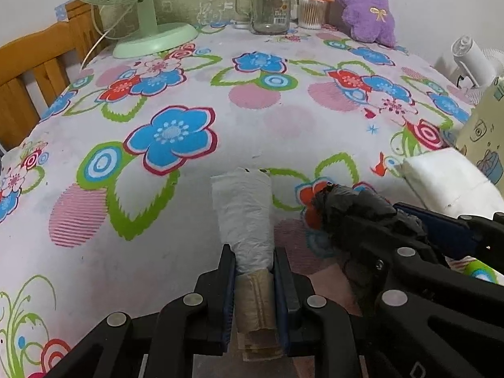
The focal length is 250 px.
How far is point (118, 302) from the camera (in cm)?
11.5
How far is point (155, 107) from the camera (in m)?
0.239
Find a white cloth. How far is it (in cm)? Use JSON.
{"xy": [443, 178], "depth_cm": 14.6}
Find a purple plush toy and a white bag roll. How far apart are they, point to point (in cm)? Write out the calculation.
Purple plush toy: pixel (369, 19), depth ≈ 39.2 cm
White bag roll: pixel (243, 198), depth ≈ 12.0 cm
Offset in the image plane ≈ 43.8 cm
Depth offset = 39.2 - 12.0 = 27.2 cm
Distance = sqrt(offset in the image plane^2 + depth offset^2) = sqrt(43.8^2 + 27.2^2) = 51.6 cm
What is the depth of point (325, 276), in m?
0.125
